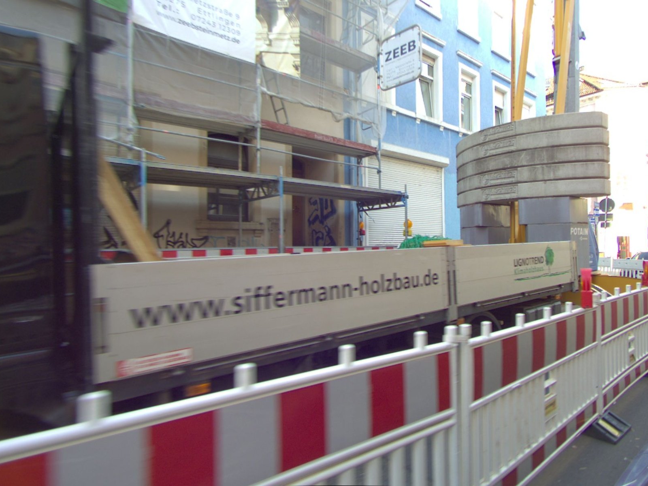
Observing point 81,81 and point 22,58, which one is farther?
point 81,81

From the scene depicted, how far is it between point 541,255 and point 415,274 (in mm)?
2215

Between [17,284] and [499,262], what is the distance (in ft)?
12.3

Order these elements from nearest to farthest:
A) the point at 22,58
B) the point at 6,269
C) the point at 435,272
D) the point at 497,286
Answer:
the point at 6,269 → the point at 22,58 → the point at 435,272 → the point at 497,286

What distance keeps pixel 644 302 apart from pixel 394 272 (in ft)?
10.2

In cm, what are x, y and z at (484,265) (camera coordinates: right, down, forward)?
(155, 20, 379)

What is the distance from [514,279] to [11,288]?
4.10 meters

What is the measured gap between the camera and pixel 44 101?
189cm

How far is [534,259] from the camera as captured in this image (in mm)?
4468

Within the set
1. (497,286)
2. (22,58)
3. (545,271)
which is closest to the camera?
(22,58)

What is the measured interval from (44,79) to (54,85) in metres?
0.04

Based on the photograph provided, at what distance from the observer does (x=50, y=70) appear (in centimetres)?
204

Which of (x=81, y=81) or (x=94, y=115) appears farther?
(x=81, y=81)

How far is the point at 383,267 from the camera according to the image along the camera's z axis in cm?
298

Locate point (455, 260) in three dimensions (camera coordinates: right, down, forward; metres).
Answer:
(1.16, 0.15, 3.49)

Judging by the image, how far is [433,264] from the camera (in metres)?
3.33

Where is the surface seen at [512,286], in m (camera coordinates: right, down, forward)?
(1.98, 0.43, 4.12)

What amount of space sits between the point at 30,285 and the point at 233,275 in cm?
311

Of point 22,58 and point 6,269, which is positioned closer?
point 6,269

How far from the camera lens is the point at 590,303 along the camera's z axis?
23.2 feet

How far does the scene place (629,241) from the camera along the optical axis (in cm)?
2680

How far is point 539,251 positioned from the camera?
4492mm

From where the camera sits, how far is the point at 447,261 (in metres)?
3.44
